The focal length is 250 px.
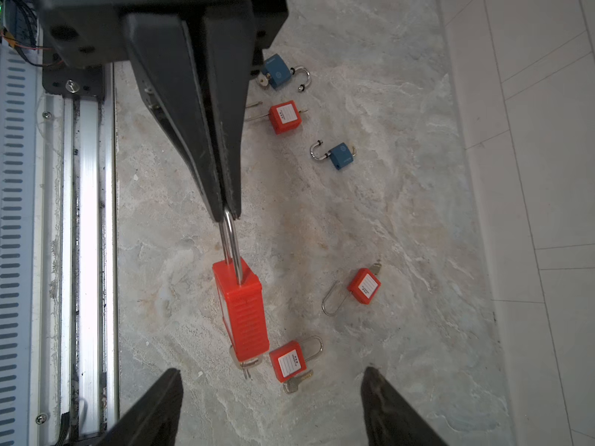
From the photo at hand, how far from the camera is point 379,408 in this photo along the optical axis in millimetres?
75

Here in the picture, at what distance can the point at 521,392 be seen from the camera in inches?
22.39

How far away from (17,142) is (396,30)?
738 mm

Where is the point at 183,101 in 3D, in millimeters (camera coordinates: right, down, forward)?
(-44, -43, 94)

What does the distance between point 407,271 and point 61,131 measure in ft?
1.978

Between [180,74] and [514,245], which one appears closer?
[180,74]

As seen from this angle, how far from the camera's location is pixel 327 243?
0.451 meters

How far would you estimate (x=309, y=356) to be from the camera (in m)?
0.398

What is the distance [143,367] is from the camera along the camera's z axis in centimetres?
29.8

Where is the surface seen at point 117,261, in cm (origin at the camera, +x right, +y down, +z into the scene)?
(-24.6, 4.9, 30.9)

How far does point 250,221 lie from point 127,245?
18.0cm

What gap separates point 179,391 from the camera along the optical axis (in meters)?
0.079

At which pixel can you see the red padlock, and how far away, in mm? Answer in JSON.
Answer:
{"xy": [241, 309], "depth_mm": 128}

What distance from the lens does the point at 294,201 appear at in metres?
0.438

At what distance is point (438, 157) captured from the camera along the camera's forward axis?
0.611m

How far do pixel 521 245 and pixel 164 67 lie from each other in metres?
0.711

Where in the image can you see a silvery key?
(245,365)

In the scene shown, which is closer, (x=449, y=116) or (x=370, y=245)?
(x=370, y=245)

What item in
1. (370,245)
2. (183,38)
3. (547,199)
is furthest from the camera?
(547,199)
